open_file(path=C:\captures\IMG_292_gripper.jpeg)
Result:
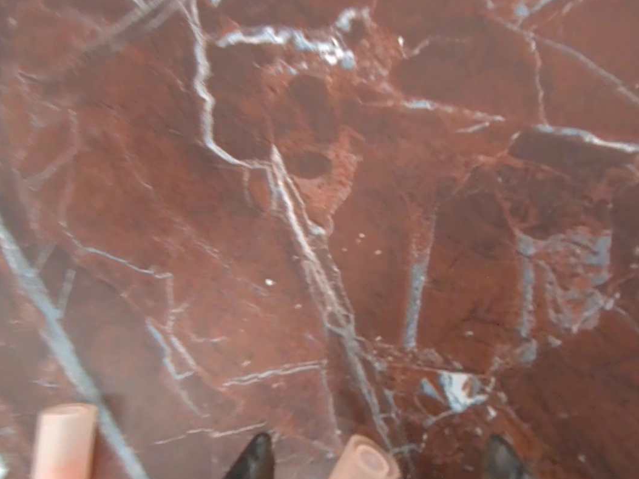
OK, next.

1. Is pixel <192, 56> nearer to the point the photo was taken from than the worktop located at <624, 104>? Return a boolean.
false
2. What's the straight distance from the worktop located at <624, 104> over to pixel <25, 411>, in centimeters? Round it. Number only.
23
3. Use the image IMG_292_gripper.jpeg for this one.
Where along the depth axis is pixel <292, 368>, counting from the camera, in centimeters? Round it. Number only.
13
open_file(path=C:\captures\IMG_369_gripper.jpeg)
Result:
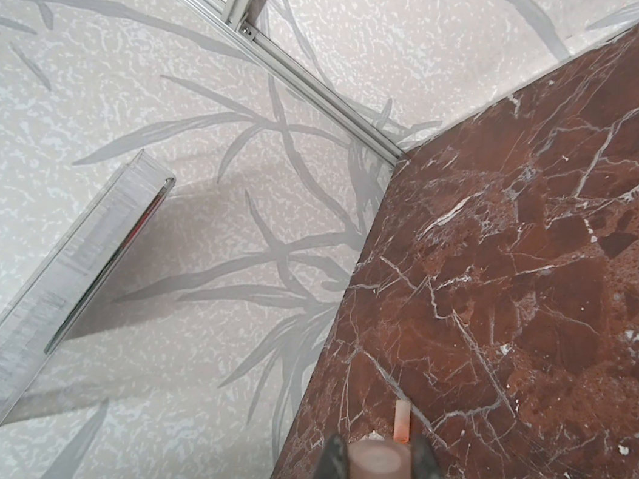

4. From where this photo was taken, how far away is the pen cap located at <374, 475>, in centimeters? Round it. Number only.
8
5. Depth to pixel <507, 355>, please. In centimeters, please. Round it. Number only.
36
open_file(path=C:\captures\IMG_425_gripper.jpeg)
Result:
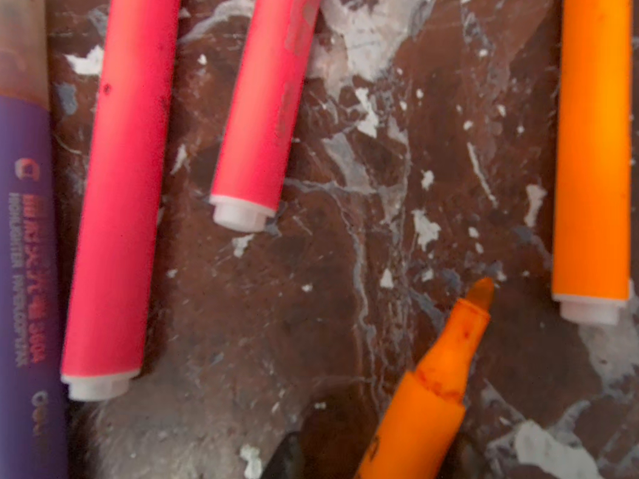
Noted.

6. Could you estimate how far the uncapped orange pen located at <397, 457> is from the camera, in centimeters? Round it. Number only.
9
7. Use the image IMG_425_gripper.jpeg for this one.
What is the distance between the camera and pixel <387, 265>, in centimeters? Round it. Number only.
10
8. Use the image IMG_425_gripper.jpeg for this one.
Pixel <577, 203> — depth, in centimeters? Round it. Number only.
9
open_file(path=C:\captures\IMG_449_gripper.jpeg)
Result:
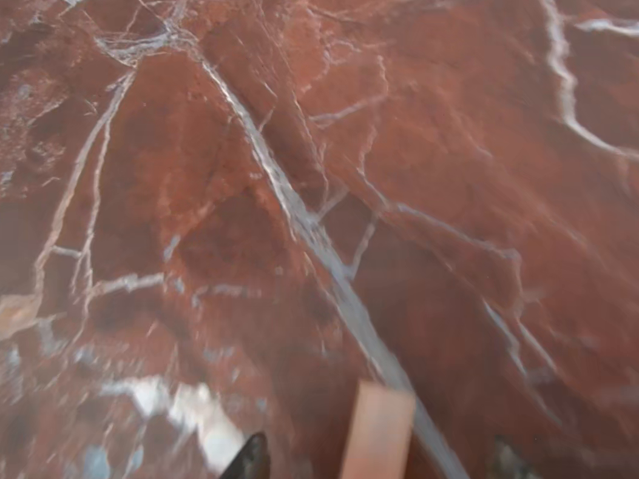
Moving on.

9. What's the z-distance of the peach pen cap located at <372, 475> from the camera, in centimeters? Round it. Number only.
11
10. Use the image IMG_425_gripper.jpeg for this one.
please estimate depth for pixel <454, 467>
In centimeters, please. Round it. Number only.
9
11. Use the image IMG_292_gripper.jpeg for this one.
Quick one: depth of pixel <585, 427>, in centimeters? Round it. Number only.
10
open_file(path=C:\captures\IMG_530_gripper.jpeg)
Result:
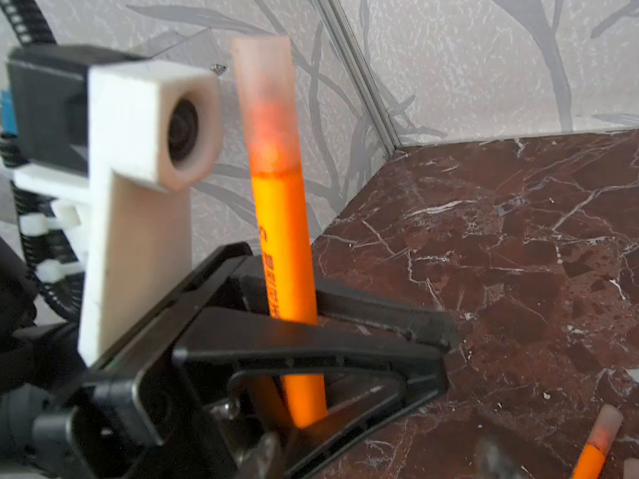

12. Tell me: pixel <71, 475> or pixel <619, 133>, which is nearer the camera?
pixel <71, 475>
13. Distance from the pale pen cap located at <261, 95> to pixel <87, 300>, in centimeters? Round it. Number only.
8
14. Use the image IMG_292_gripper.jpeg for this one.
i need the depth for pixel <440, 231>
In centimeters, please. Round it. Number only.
12
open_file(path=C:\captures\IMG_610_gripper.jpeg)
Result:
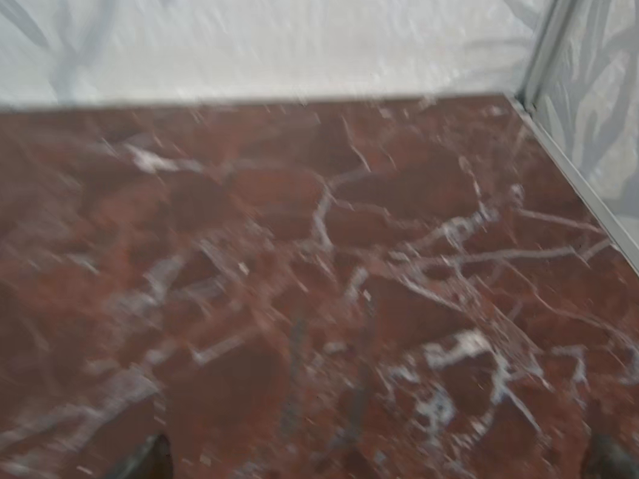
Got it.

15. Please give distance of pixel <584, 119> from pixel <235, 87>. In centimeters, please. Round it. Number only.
44
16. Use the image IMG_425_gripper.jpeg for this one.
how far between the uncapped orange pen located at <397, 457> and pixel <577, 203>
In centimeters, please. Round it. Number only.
7
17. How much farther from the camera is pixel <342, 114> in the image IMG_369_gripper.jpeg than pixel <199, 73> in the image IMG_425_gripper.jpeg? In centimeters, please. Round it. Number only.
70
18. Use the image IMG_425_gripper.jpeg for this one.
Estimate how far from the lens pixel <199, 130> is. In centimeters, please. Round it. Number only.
11
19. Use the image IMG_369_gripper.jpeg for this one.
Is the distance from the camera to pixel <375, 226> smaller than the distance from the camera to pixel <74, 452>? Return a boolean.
false
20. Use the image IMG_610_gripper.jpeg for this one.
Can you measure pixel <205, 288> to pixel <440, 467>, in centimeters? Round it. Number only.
21
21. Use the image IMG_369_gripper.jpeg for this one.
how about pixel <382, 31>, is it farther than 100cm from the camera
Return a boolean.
false
